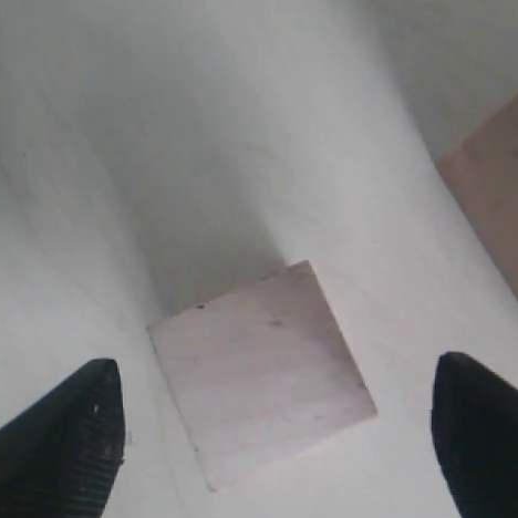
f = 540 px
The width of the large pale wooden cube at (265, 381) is 4.0cm.
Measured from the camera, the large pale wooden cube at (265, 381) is 12.3cm away.
